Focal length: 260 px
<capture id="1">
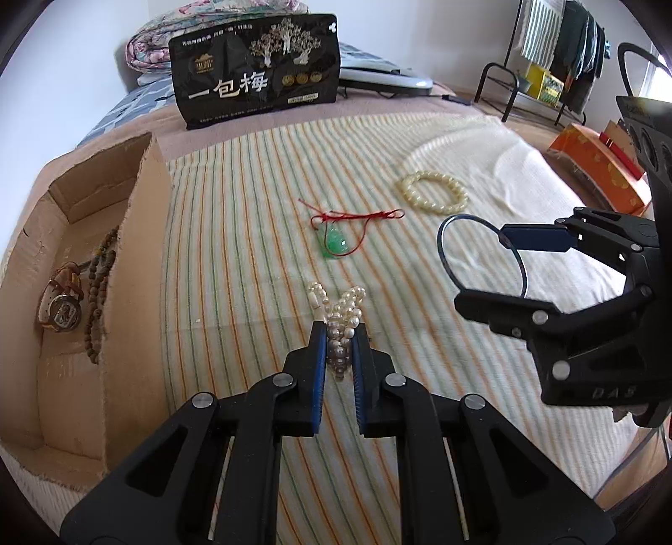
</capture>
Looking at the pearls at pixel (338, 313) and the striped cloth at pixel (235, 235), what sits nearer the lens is the pearls.
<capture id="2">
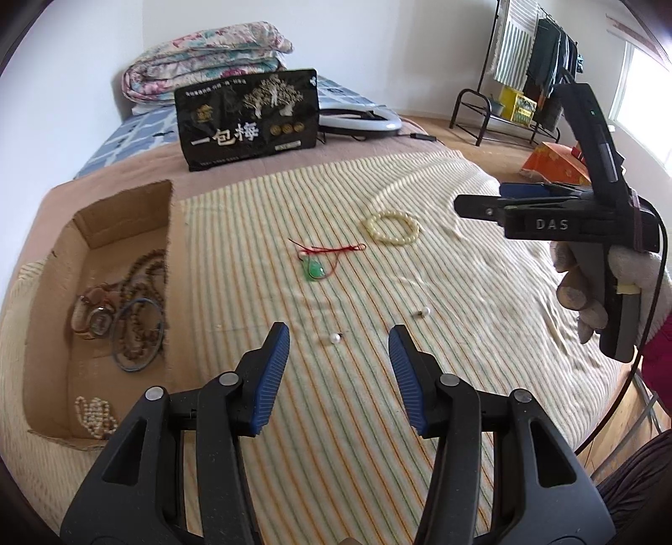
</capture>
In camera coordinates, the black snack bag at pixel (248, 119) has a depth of 35.3 cm.
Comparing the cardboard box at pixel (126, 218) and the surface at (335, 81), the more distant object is the surface at (335, 81).
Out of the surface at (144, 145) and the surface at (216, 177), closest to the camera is the surface at (216, 177).
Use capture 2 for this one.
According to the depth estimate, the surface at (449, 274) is 26.4 cm from the camera.
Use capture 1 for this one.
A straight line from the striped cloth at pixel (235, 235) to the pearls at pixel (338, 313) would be 10.0 cm long.
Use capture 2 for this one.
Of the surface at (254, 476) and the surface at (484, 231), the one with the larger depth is the surface at (484, 231).
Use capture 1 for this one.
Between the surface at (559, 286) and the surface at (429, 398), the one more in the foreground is the surface at (429, 398).
